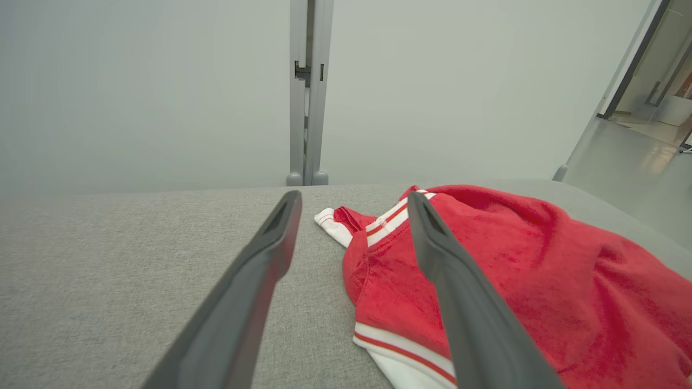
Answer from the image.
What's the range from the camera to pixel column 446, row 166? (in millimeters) 790 millimetres.
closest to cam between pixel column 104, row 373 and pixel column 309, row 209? Pixel column 104, row 373.
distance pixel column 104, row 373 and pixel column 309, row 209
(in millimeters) 222 millimetres.
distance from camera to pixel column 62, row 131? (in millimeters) 474 millimetres.
